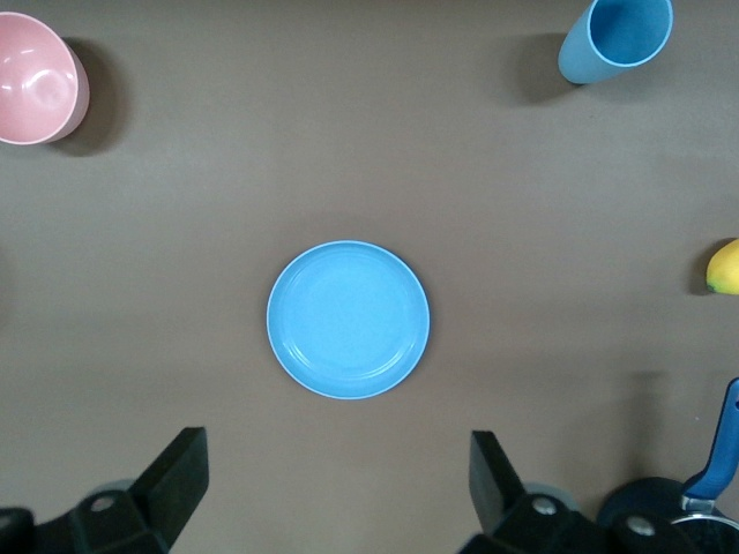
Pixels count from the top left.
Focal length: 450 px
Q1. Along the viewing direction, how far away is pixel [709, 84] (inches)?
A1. Approx. 20.4 in

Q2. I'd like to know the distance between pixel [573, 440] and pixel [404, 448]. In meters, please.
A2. Approx. 0.225 m

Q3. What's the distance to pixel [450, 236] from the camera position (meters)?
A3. Approx. 0.553 m

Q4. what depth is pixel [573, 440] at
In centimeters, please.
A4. Approx. 59.1 cm

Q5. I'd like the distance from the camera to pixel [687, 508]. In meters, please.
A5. Approx. 0.526 m

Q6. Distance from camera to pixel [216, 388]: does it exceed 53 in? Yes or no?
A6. No

